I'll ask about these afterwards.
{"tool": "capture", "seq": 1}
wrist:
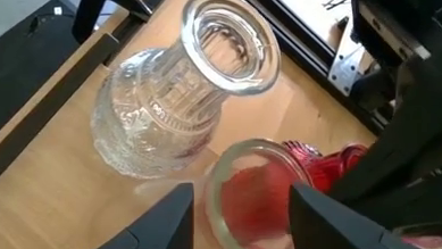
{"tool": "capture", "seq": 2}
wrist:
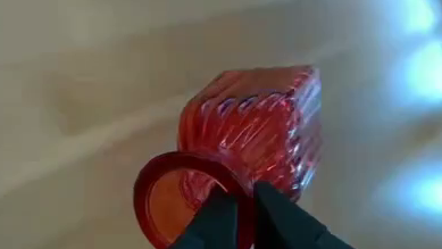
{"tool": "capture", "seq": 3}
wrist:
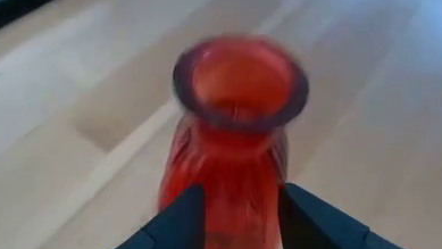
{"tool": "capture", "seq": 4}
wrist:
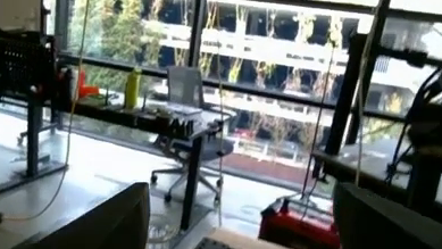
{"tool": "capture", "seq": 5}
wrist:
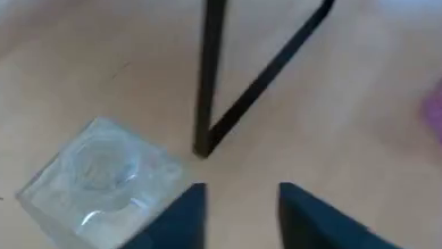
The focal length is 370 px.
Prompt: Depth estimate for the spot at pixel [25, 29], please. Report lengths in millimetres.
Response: roughly 283 mm

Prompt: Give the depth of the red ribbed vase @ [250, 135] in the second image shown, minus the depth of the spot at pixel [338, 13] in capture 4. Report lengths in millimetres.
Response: -2718 mm

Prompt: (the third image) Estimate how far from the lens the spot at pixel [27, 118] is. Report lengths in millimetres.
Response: roughly 221 mm

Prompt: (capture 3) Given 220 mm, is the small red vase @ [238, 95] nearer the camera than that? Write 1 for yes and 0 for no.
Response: 1

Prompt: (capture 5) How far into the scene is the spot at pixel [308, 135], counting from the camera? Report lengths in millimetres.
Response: roughly 261 mm

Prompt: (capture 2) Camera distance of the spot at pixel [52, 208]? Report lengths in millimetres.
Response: roughly 180 mm

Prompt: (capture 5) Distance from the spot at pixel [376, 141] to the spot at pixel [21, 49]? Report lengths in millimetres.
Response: roughly 270 mm

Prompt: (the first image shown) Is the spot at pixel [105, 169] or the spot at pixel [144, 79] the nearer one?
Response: the spot at pixel [144, 79]

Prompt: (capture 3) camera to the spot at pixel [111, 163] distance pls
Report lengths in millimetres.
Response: roughly 206 mm

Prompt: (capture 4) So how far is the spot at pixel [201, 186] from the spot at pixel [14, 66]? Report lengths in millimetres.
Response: roughly 1624 mm

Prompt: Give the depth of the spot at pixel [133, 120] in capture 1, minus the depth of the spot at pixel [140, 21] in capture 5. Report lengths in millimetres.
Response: -115 mm

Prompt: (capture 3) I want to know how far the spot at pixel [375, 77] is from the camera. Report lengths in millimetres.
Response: roughly 269 mm

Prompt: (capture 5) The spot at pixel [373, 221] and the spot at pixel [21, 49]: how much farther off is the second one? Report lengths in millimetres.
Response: roughly 41 mm

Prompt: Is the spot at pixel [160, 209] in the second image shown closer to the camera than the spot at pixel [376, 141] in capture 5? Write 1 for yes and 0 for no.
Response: 1

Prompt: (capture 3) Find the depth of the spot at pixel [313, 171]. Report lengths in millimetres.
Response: roughly 215 mm

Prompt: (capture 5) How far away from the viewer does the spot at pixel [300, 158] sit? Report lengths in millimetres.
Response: roughly 249 mm

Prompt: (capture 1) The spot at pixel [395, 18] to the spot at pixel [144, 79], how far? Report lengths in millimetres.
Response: roughly 120 mm

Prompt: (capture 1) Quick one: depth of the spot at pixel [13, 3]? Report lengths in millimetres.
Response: roughly 1251 mm

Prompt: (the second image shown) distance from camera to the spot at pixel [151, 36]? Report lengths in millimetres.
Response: roughly 236 mm

